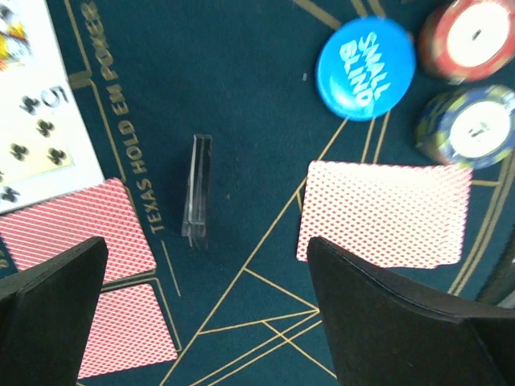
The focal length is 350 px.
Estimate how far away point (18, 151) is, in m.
0.204
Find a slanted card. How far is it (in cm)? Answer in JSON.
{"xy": [17, 144], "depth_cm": 20.3}
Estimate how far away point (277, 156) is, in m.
0.200
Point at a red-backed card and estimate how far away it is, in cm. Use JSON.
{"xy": [43, 229], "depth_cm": 21.8}
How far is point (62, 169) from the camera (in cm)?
20.6
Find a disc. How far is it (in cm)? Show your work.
Position in the image: (474, 120)
Endpoints: (466, 91), (478, 168)
Span in pixels = sqrt((478 - 466)**2 + (168 - 91)**2) = 78 px
Actual span ~ 4.0 cm
Distance = focal length * actual span / span in pixels = 350 * 4.0 / 78 = 17.9 cm
